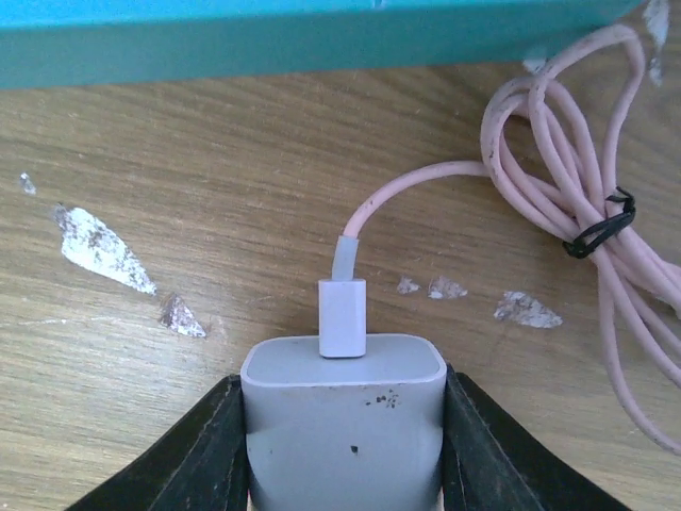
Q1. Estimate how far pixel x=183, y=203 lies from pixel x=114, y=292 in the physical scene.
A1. About 0.029 m

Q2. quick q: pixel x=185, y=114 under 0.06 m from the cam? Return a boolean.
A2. False

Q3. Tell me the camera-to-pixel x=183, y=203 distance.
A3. About 0.103 m

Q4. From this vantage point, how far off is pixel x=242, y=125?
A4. About 0.101 m

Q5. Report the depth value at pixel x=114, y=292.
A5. About 0.105 m

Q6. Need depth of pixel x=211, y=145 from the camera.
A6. About 0.102 m

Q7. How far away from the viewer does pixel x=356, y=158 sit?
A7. About 0.103 m

